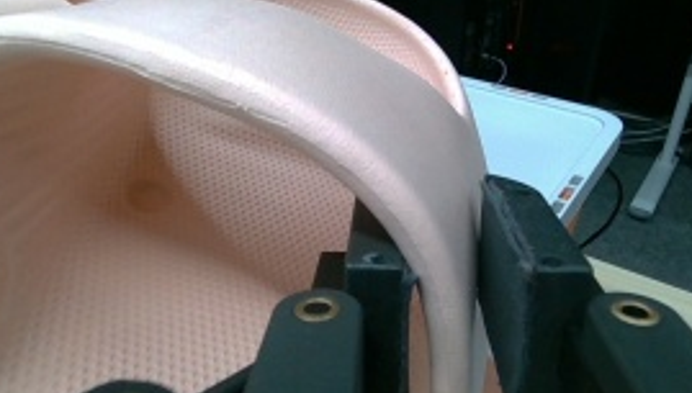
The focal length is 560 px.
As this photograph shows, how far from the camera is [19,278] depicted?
0.507 feet

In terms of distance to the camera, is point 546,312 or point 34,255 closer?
point 546,312

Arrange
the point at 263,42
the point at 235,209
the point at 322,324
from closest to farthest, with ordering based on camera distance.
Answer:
1. the point at 322,324
2. the point at 263,42
3. the point at 235,209

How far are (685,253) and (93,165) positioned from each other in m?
1.667

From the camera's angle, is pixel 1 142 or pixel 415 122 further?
pixel 1 142

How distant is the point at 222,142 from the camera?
0.606 feet

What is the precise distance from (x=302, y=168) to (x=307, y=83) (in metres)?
0.097

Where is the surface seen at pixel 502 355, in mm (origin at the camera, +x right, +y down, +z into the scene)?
(23, 24, 81)

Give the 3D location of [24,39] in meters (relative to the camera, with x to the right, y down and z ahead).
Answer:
(-0.049, -0.024, 0.089)

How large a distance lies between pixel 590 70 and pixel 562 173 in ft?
5.168

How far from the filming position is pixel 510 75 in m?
1.985

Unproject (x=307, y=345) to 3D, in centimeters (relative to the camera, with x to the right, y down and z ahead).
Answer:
(-0.4, 1.7, 6.5)

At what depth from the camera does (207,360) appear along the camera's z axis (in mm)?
166

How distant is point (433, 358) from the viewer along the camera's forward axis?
0.284ft

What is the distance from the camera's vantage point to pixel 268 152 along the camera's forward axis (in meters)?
0.184

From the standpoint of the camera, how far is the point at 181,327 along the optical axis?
17.1cm

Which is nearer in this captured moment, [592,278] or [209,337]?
[592,278]

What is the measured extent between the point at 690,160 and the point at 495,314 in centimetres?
215.7

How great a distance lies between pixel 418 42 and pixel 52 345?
0.444 ft

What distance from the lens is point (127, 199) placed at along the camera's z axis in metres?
0.184

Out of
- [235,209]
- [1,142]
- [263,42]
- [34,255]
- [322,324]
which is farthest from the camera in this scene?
[235,209]

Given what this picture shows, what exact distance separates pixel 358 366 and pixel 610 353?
0.093 feet

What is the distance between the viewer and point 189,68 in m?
0.080
